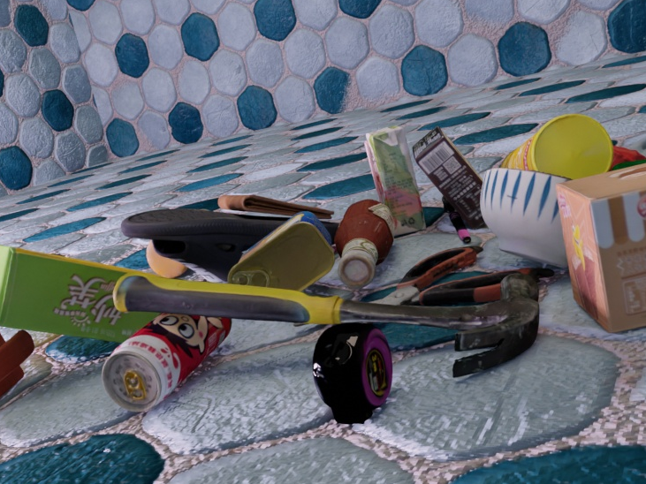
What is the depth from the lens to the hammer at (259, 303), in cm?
60.7
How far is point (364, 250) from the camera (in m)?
0.79
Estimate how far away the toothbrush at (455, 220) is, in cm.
92.8
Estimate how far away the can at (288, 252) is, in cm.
79.5
